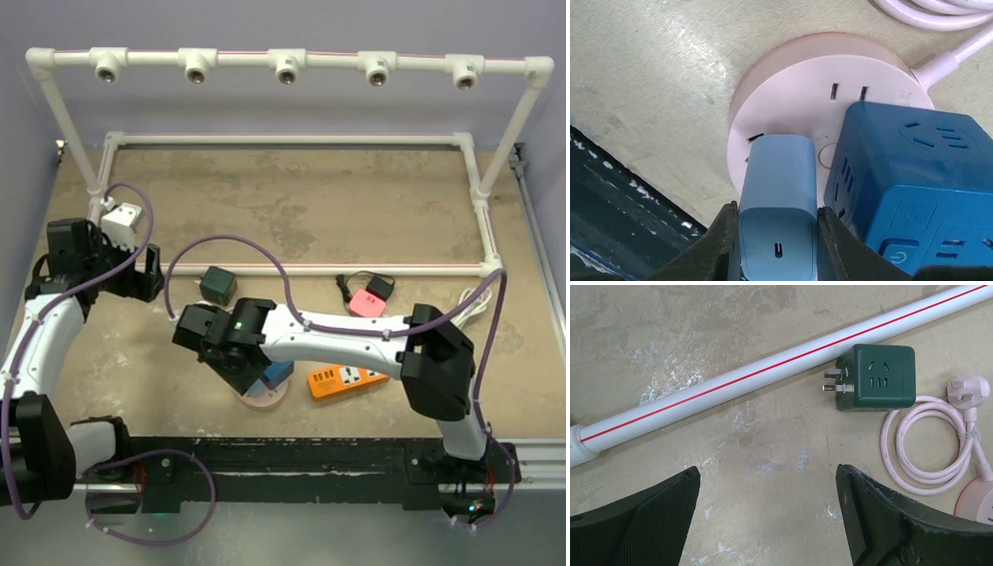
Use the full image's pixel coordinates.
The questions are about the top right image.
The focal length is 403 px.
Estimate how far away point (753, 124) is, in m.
0.18
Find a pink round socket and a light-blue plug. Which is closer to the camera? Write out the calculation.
Pink round socket: at (794, 81), depth ≈ 16.7 cm
Light-blue plug: at (781, 177), depth ≈ 14.2 cm
Compare the depths: 14.2 < 16.7
Closer to the camera: light-blue plug
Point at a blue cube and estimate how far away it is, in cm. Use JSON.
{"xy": [933, 183], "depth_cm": 12.7}
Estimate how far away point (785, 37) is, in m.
0.19
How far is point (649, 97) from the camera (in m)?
0.20
